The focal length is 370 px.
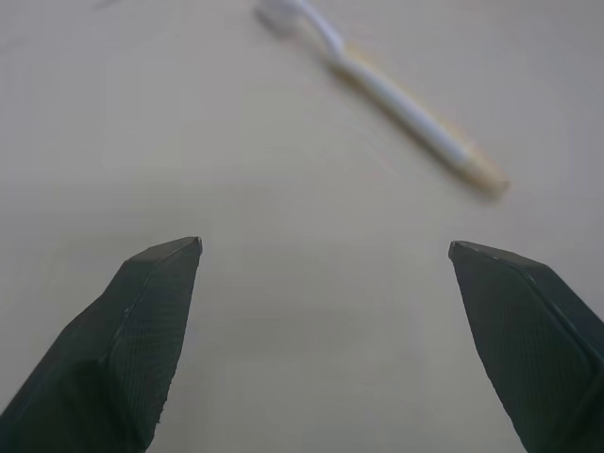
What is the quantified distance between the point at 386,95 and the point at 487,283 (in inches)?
5.58

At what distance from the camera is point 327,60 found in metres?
0.21

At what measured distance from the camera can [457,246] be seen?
10.0 centimetres

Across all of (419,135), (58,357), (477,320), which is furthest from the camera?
(419,135)

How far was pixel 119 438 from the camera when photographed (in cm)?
6.1

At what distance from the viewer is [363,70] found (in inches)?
8.09

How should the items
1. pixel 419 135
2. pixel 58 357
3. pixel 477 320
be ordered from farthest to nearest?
pixel 419 135, pixel 477 320, pixel 58 357

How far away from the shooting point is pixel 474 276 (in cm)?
8.9

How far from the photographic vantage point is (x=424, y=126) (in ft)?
0.61

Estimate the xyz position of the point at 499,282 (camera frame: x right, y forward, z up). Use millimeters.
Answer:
(42, 78, -12)

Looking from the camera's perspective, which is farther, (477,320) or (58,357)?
(477,320)

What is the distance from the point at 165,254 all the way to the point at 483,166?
15.1 cm

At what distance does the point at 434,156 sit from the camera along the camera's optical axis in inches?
7.14

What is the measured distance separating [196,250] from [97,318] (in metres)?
0.04

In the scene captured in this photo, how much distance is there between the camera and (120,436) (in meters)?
0.06

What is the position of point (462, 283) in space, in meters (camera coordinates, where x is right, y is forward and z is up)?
(0.041, 0.094, -0.014)

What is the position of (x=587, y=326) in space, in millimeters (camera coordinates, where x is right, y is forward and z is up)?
(47, 60, -16)

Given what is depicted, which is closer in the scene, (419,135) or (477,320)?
(477,320)

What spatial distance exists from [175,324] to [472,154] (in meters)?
0.15

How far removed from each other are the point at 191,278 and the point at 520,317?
0.07 m

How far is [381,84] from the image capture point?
19.9 cm

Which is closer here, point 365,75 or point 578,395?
point 578,395
